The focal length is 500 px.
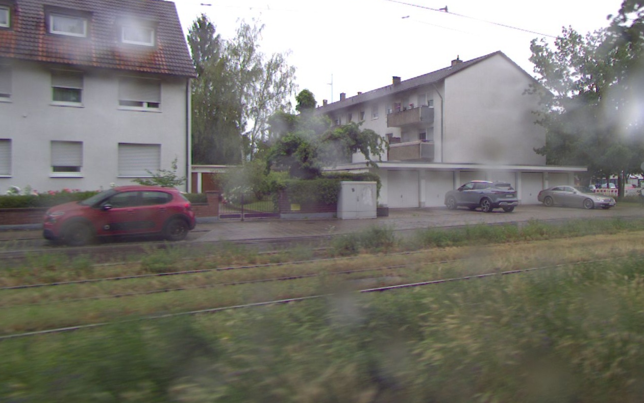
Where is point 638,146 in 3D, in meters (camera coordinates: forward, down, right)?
(32.99, -3.58, 21.69)

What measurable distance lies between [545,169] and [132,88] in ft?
89.6

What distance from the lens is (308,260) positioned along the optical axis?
9.74 m

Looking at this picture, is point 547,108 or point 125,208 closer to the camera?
point 125,208

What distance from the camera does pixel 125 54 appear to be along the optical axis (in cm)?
2236

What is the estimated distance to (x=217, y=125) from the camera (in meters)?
41.0

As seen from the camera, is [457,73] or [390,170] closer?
[390,170]

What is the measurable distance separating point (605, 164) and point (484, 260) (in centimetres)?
3337

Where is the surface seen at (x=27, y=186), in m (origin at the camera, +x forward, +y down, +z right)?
(17.94, -0.52, -10.11)

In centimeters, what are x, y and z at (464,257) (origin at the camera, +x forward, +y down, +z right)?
(967, 105, 277)

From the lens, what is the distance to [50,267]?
9037mm

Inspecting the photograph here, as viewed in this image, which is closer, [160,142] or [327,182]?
[327,182]

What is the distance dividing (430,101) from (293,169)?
63.4 ft

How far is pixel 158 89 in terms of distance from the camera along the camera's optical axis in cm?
2300

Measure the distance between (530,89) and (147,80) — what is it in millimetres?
32275

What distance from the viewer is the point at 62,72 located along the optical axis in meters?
21.4

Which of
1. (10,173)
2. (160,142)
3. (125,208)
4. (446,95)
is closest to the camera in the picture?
(125,208)

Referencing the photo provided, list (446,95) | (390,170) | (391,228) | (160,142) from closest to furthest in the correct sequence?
(391,228) < (160,142) < (390,170) < (446,95)

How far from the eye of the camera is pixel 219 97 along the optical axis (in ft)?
136

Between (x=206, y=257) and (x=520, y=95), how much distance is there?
37.8 m

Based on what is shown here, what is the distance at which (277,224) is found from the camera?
58.7 feet

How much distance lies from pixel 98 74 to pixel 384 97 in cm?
2784

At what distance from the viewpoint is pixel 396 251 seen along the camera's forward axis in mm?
10786
